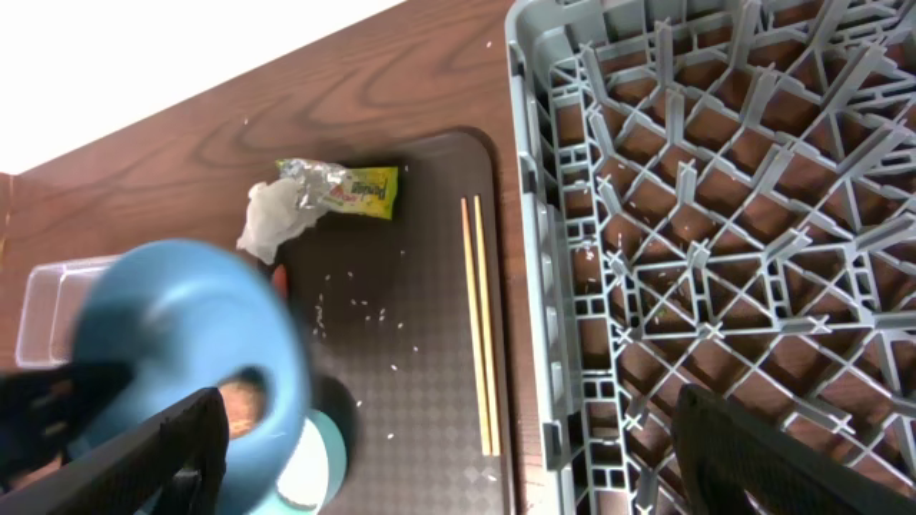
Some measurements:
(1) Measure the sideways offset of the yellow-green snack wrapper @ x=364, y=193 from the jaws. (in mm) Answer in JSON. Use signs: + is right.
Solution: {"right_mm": -101}
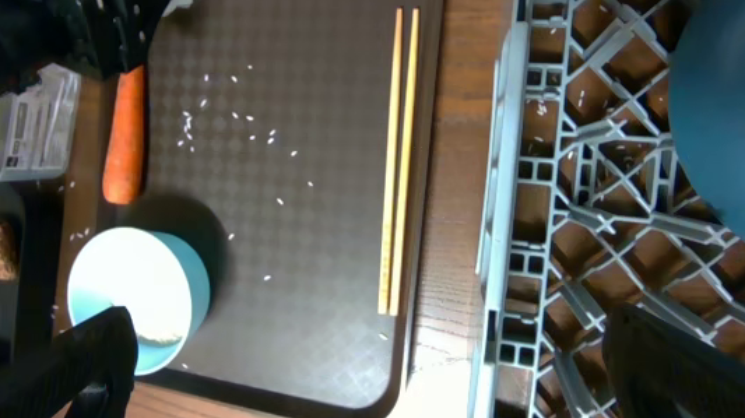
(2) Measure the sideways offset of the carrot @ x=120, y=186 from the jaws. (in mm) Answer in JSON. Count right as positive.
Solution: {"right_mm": -221}
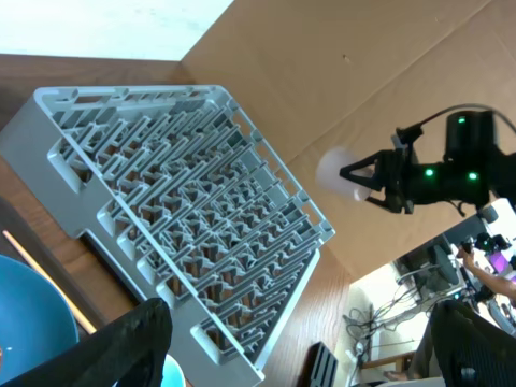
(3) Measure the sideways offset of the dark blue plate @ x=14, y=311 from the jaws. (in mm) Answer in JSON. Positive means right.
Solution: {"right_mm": -293}
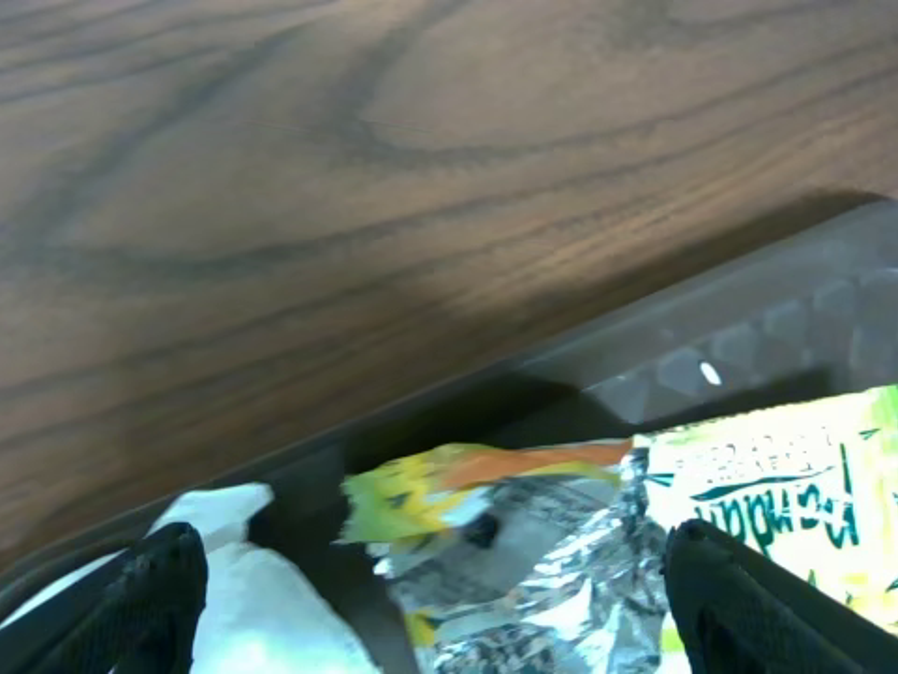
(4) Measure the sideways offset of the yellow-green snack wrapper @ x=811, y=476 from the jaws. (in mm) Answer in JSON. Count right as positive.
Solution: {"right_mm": 82}
